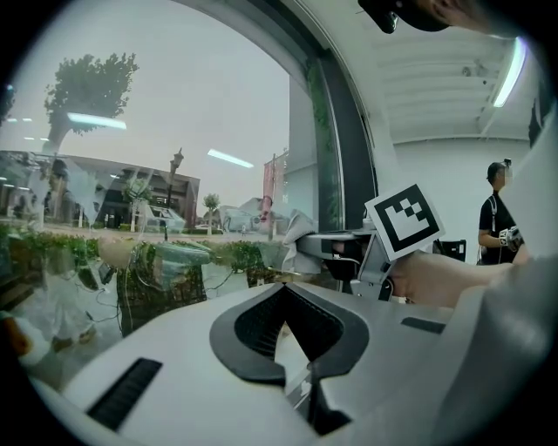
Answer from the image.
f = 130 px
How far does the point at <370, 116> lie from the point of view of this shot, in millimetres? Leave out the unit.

1096

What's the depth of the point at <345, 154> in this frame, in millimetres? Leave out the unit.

489

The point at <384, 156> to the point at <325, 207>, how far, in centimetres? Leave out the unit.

119.7

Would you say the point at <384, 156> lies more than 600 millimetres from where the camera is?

Yes

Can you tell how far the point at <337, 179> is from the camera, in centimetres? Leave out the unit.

50.6

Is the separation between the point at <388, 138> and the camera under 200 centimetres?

Yes

